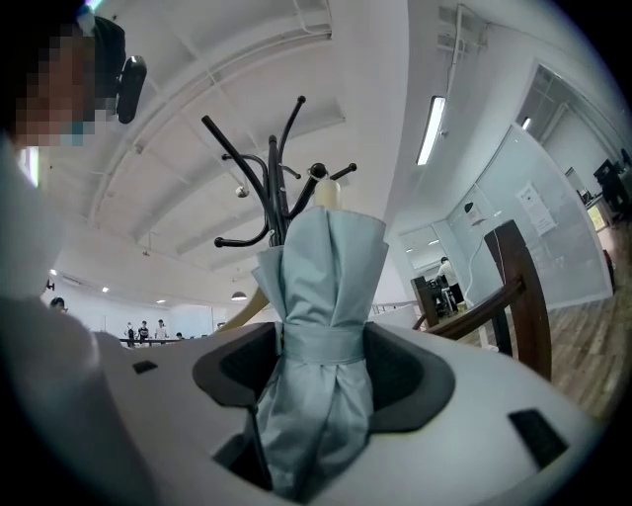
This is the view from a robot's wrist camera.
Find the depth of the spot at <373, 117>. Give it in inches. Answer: ~44 in.
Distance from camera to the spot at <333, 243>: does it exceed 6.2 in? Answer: Nope.
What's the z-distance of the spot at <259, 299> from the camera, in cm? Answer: ~23 cm.
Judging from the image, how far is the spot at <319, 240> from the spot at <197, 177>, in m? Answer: ~3.20 m.
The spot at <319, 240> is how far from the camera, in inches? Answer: ~3 in.
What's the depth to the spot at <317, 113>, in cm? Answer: ~174 cm.
